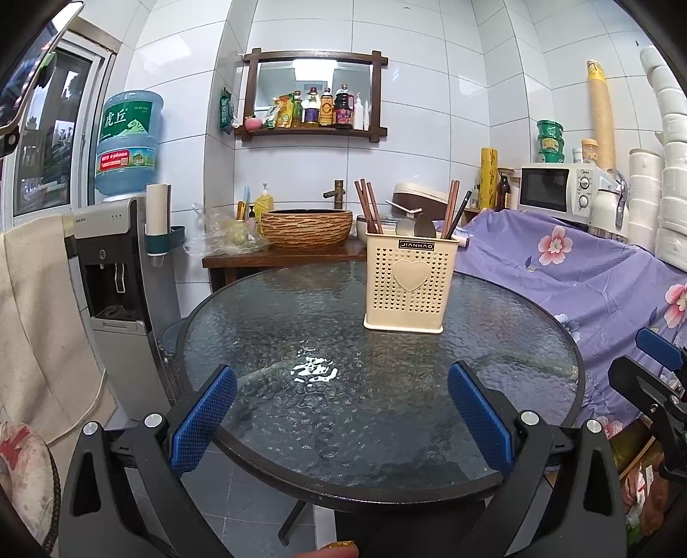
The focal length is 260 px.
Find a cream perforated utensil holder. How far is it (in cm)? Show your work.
Pixel: (406, 283)
Endpoints: (367, 280), (449, 287)
Size in the image = sqrt((449 - 367)^2 + (287 - 280)^2) = 82 px
Actual size: about 13.0 cm
Depth = focal length * actual size / size in the image = 260 * 13.0 / 82 = 41.2 cm
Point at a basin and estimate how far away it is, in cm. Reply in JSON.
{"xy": [306, 228], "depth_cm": 92.9}
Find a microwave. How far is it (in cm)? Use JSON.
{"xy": [554, 189], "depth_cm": 78.6}
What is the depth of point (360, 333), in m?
0.418
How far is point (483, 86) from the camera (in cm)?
113.4
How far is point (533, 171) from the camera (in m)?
0.891
